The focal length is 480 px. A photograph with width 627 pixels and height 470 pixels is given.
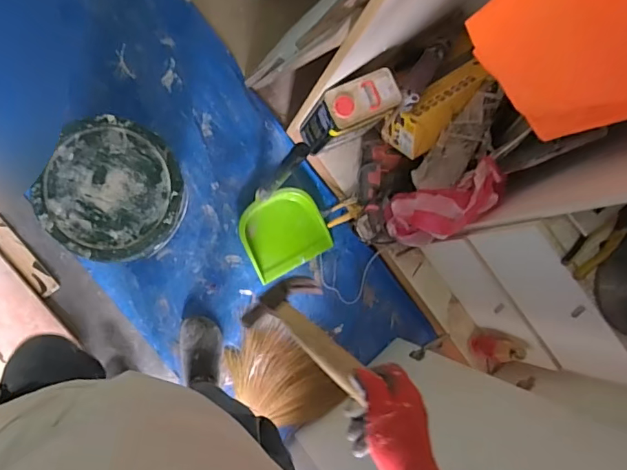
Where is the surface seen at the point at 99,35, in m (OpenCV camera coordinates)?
(-0.604, -0.562, 1.312)

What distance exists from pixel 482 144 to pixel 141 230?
32.69 inches

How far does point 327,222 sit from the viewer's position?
136.6cm

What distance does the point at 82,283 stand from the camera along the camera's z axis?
124.1 centimetres

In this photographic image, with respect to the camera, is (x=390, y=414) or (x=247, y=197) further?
(x=247, y=197)

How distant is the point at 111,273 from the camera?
1.263 meters

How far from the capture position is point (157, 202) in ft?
3.280

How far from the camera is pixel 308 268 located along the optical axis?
4.574 feet

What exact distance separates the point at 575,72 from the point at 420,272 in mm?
635

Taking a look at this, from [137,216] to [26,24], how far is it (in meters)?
0.701

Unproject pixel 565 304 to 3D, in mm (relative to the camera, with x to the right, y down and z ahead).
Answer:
(488, 138, 998)

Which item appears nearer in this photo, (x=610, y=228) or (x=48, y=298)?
(x=610, y=228)

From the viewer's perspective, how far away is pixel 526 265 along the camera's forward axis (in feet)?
3.373

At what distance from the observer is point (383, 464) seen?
1.627 ft

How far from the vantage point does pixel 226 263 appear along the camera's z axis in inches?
52.69

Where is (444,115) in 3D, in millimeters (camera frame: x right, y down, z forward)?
(308, -284, 1199)

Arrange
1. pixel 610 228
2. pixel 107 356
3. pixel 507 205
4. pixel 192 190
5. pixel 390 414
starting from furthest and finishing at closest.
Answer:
1. pixel 192 190
2. pixel 107 356
3. pixel 507 205
4. pixel 610 228
5. pixel 390 414

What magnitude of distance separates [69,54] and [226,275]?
753 millimetres

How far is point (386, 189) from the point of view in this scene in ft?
4.219

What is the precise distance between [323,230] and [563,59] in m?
0.701

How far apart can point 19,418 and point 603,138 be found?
102.2cm

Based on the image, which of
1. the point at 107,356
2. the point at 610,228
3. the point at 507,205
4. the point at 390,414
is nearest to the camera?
the point at 390,414

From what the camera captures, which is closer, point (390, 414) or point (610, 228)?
point (390, 414)
